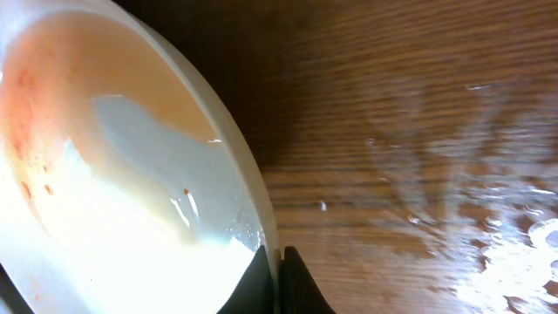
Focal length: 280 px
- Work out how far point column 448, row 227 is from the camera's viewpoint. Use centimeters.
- 11.2 cm
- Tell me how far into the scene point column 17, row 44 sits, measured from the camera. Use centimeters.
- 12.7 cm
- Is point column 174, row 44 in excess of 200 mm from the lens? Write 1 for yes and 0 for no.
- 0
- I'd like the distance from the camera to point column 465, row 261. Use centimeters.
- 11.4 cm
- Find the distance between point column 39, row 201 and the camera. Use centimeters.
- 15.7 cm
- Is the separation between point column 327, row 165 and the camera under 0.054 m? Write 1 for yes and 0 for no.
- 0
